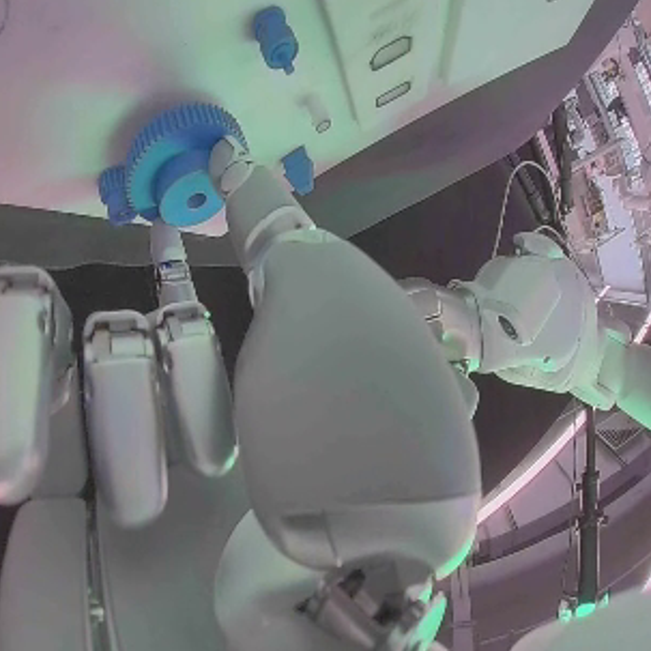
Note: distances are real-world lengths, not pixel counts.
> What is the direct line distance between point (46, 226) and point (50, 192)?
Straight line: 0.044 meters.
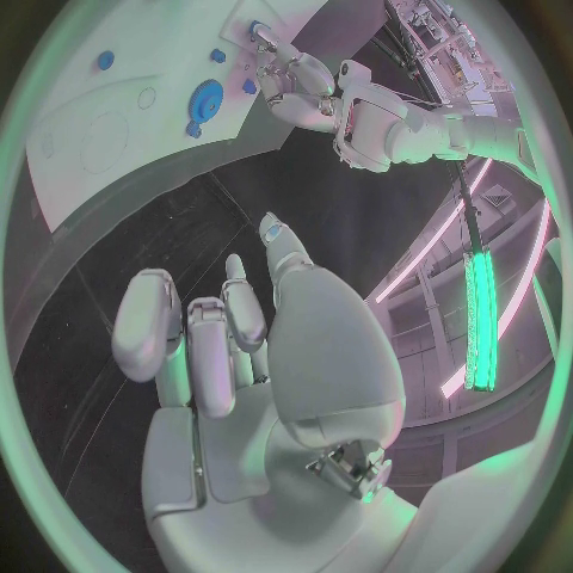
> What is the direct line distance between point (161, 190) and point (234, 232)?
Straight line: 0.614 meters.
